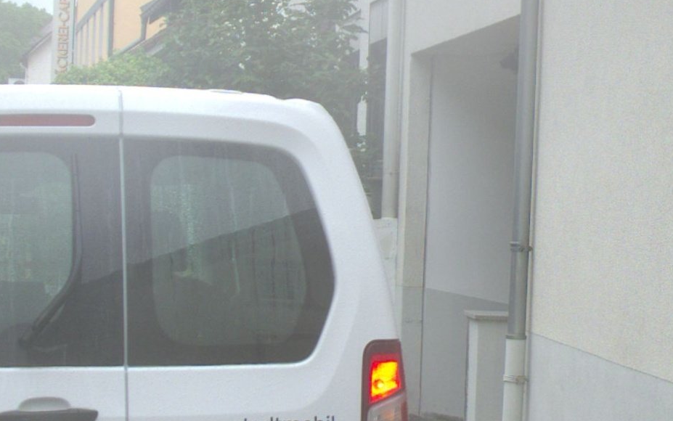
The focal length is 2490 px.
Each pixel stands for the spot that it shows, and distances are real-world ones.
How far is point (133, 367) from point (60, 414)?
0.20 m

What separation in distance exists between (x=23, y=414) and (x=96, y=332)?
25 centimetres

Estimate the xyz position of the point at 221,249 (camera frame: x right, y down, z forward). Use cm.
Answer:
(-27, 9, 587)

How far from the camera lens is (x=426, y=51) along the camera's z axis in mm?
19707

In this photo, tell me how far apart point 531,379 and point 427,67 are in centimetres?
617

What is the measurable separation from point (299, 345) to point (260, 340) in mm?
93

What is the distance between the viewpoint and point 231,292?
591 centimetres

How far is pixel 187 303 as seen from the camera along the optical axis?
5.81 meters

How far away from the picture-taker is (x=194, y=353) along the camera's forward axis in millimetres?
5920

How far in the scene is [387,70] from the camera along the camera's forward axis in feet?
74.0

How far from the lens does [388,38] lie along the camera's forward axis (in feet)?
74.5

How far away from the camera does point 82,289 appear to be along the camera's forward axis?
5.76m

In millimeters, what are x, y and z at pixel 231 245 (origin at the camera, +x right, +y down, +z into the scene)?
(-249, 83, 5898)

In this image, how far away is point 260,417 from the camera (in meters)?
5.80

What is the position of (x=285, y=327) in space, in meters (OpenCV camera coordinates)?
(-0.12, 0.27, 5.87)

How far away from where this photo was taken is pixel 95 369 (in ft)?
18.8
